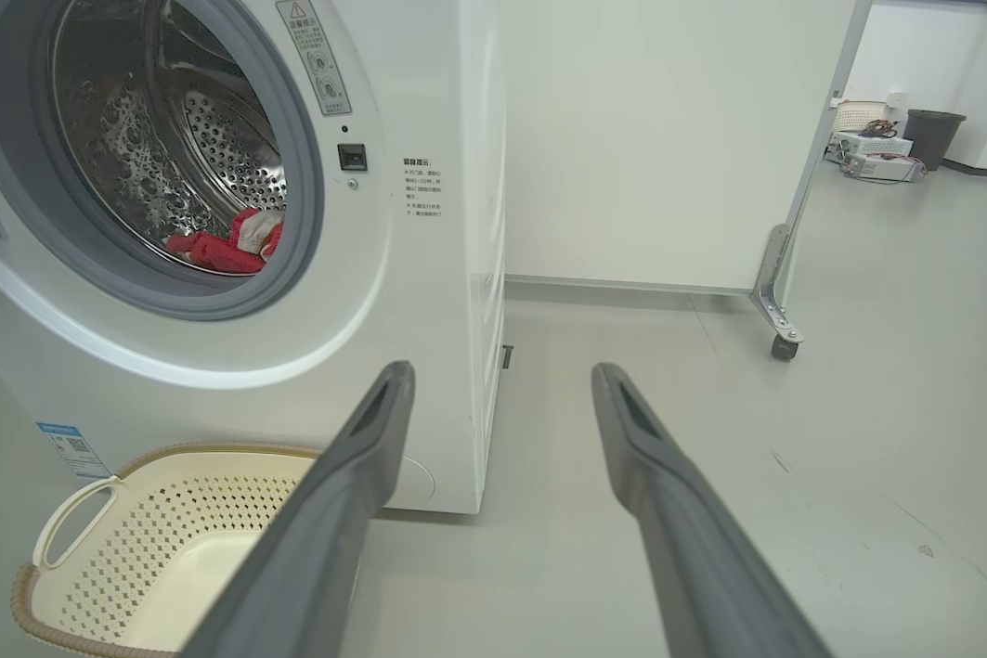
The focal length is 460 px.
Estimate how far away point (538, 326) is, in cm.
97.0
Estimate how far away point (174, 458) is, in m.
0.499
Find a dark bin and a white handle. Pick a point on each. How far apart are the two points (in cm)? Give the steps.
Dark bin: at (933, 126), depth ≈ 212.9 cm
White handle: at (111, 481), depth ≈ 45.6 cm
Gap in the image plane ≈ 284.1 cm
Depth gap = 212.9 − 45.6 = 167.3 cm
Total distance = √(gap in the image plane² + depth gap²) = √(284.1² + 167.3²) = 329.7 cm
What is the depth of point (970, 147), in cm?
216.2
